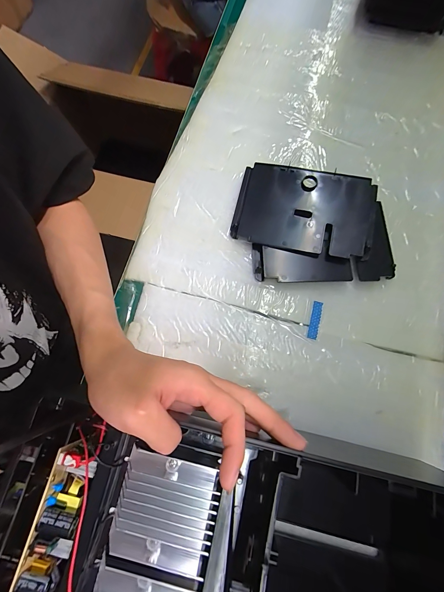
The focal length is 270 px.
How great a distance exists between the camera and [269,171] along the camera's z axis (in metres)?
0.389

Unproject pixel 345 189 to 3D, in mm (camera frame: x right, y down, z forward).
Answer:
(172, -149, 374)

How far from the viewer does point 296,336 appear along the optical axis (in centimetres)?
33.8

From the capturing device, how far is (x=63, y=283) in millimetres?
259

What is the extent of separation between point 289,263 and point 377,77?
370 millimetres

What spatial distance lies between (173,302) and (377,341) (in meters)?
0.262

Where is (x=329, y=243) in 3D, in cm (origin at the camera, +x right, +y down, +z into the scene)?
(14.1, -6.9, 35.2)

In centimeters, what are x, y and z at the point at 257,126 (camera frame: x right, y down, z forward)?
(5.6, -27.1, 43.1)

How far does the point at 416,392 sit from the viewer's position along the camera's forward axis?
12.46 inches

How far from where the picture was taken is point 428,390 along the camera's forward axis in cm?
31.8

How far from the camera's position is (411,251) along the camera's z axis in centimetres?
37.0

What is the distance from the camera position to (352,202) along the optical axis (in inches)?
14.40

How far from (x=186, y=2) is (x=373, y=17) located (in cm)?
74.5

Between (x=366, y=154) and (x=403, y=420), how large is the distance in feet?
1.231

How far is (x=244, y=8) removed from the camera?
53.3 cm

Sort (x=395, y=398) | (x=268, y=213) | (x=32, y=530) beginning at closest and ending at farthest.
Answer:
(x=32, y=530) → (x=395, y=398) → (x=268, y=213)

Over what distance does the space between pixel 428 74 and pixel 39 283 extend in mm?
666

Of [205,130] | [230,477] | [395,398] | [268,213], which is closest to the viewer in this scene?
[230,477]

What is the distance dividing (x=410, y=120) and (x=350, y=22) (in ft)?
0.747

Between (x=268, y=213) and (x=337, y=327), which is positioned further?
(x=268, y=213)

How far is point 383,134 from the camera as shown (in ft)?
1.371

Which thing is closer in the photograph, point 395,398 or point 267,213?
point 395,398

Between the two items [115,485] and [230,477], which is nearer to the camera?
[230,477]
